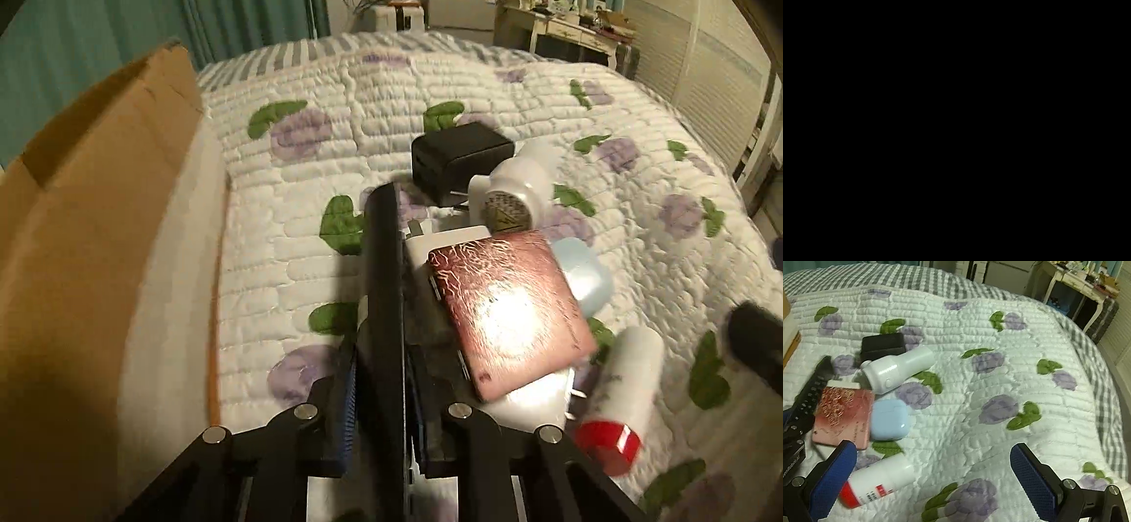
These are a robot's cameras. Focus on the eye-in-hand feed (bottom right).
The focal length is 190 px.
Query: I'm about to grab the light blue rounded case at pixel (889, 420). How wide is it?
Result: 4.5 cm
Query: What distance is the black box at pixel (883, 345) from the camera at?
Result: 25.0 cm
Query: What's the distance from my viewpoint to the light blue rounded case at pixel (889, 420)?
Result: 20.2 cm
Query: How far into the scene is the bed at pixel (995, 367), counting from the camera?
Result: 24.6 cm
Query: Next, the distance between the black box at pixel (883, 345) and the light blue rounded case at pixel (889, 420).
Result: 10.8 cm
